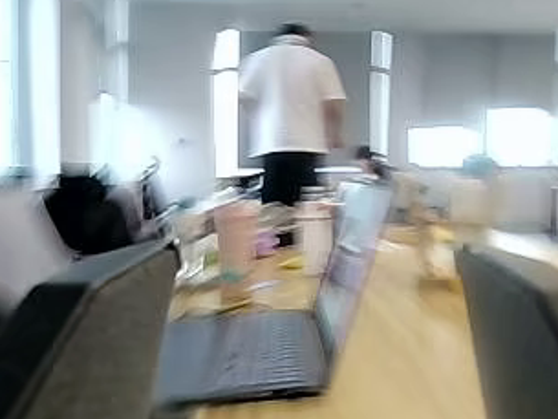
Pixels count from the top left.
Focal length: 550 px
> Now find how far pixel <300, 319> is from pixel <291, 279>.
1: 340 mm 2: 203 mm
2: 203 mm
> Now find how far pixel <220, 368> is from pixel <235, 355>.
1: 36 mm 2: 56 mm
1: 36 mm
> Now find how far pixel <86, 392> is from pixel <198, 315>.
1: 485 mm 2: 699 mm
2: 699 mm
